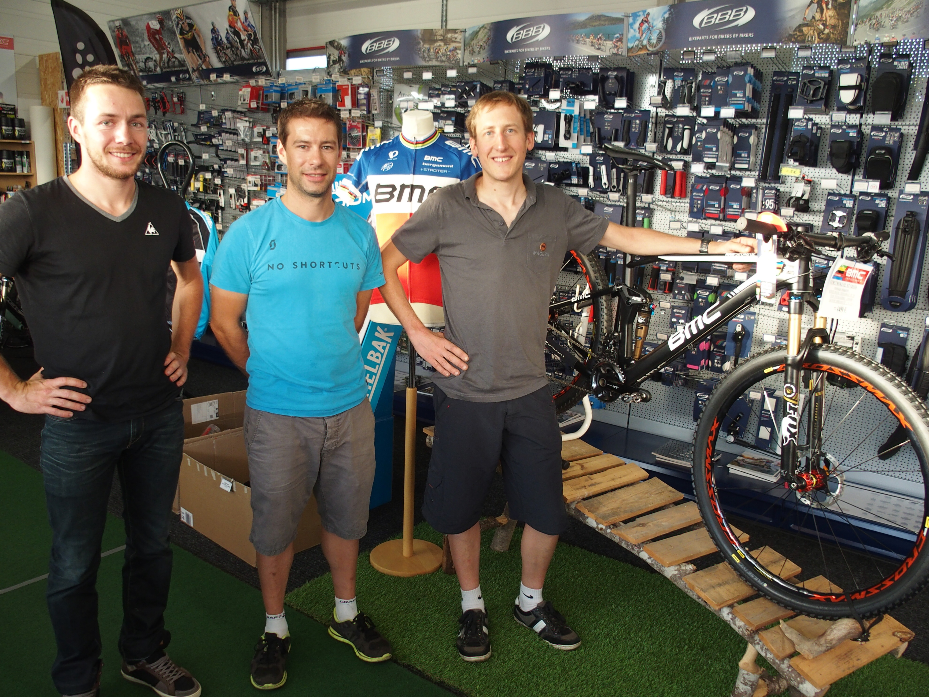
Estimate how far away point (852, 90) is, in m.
3.264
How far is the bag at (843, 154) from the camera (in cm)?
335.1
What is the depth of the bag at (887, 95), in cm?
321.1
